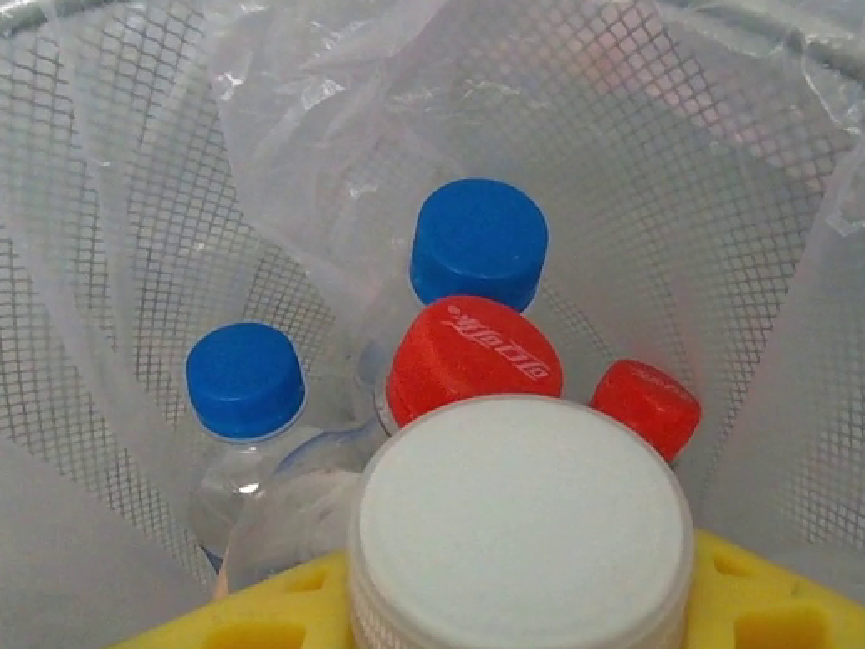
how far from the white cap at [521, 546] are the gripper tips right now
(A) 3.4 cm (B) 1.8 cm (C) 1.0 cm (D) 6.4 cm
-> (A)
